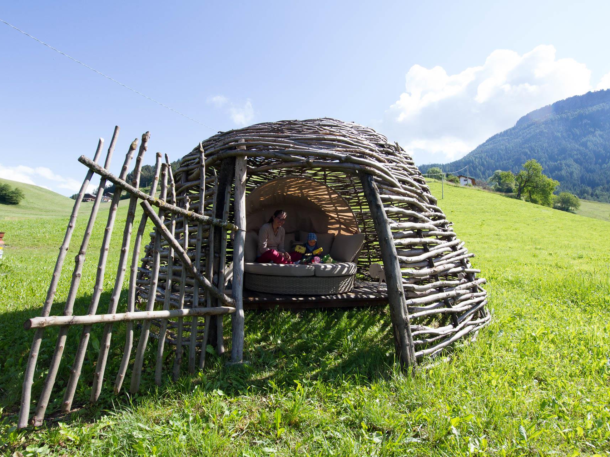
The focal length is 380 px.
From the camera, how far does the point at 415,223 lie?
4390 mm

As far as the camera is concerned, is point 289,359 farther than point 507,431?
Yes

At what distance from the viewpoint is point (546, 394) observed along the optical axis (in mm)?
3110

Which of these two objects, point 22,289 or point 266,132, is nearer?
point 266,132

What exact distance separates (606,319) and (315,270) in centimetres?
418

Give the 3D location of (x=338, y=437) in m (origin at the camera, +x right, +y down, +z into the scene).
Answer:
(0.23, 1.42, 2.55)

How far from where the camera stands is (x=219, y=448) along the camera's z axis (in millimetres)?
2433

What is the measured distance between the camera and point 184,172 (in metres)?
4.88

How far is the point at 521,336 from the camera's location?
14.4 feet

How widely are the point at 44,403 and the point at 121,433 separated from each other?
1.72ft

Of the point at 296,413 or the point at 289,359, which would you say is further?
the point at 289,359

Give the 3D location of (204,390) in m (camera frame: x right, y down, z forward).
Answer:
(-0.83, 1.34, 3.15)

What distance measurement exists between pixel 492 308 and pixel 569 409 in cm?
278

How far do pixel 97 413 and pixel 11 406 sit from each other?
0.83 m

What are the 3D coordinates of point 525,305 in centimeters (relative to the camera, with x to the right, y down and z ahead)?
(347, 120, 585)

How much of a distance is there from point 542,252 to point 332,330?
12549 mm

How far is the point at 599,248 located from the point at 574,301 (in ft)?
39.9

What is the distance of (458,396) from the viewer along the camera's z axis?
302 centimetres

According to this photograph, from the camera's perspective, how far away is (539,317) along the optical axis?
5.21 metres

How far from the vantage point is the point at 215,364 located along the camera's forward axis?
3.55m

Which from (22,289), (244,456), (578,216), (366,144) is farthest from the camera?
(578,216)

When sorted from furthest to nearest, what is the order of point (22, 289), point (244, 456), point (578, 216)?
1. point (578, 216)
2. point (22, 289)
3. point (244, 456)

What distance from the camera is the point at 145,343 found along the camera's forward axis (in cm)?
294
